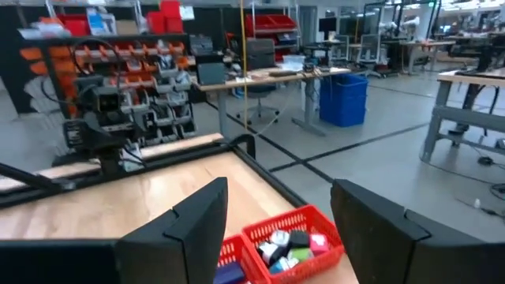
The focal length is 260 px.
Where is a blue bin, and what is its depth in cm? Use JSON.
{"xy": [342, 95], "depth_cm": 303.3}
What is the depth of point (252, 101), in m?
4.08
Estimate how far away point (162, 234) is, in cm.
6.0
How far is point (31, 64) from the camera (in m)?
2.12
